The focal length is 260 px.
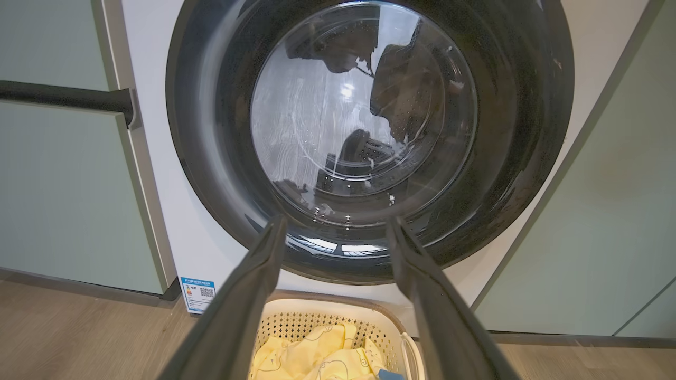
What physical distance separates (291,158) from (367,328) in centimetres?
37.0

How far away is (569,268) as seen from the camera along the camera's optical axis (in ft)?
1.507

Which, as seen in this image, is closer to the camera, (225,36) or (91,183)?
(225,36)

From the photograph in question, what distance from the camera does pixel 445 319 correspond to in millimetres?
61

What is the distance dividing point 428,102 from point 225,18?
0.256 m

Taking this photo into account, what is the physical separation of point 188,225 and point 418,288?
0.453 metres

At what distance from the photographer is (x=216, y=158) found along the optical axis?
0.346m

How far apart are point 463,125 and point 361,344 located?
454mm

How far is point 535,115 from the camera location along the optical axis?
0.940 feet

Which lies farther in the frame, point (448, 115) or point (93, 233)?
point (93, 233)

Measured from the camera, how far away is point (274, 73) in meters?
0.322

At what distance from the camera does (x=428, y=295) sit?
68mm

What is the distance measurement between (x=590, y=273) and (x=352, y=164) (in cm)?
50.0

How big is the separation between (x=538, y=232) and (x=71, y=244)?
832 mm

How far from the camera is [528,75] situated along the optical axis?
10.70 inches

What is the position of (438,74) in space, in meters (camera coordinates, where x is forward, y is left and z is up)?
(0.317, -0.125, 0.137)

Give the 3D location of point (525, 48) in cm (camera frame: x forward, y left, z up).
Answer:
(26.1, -19.7, 14.2)

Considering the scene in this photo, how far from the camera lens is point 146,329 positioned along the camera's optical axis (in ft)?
1.820

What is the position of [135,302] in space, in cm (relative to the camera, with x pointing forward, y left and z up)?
(60.6, 48.1, -28.0)

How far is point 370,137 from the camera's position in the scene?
0.367 m

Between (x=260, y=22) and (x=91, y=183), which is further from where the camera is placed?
(x=91, y=183)
